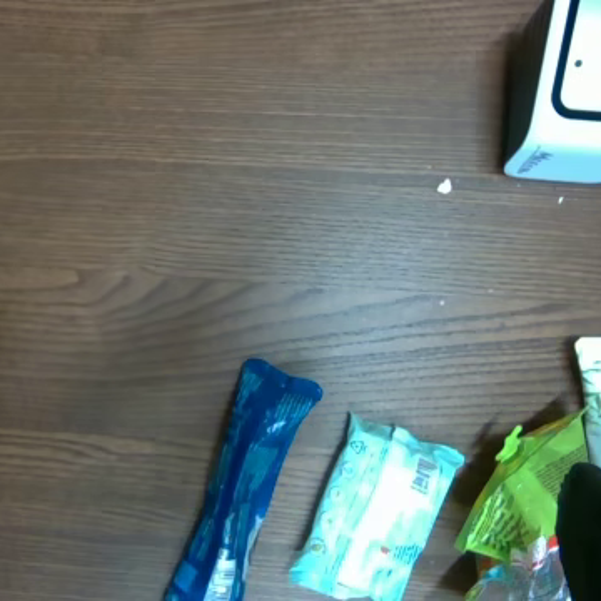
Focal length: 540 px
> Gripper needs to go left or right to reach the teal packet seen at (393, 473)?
Right.
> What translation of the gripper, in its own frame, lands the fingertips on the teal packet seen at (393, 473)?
Right 8.9 centimeters, down 19.9 centimeters, forward 21.4 centimeters.
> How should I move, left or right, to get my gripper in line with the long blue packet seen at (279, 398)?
Right.
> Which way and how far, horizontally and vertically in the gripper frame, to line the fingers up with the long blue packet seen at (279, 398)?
Right 1.0 centimeters, down 15.3 centimeters.
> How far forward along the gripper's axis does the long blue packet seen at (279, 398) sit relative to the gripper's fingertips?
23.9 centimeters.
